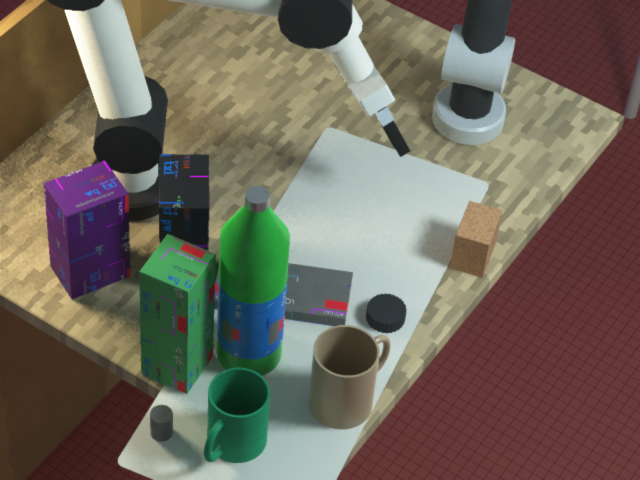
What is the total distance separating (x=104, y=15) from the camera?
2.326m

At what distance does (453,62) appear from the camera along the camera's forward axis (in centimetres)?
262.7

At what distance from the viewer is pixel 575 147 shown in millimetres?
2732

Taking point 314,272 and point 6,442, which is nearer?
point 314,272

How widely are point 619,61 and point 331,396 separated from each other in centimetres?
195.7

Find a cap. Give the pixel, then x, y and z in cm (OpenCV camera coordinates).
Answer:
(386, 313), at (9.1, 10.0, 246.8)

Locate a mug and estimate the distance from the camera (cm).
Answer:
[343, 392], 229.9 cm

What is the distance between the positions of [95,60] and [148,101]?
0.121 meters

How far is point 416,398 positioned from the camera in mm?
3395

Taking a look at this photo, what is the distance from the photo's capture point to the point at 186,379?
235.7 cm

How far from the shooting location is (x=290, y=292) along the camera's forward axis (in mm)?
2482

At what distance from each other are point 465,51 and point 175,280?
2.089 ft

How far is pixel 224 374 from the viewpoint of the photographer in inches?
90.04

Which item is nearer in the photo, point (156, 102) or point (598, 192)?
point (156, 102)

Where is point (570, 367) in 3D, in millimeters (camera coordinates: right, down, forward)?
(481, 245, 3467)

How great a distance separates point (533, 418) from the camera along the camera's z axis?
11.093 ft

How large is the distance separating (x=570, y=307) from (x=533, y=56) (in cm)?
72.6

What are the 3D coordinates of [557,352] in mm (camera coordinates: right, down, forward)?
(459, 217, 3489)

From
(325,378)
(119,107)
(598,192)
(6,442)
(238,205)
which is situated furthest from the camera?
(598,192)
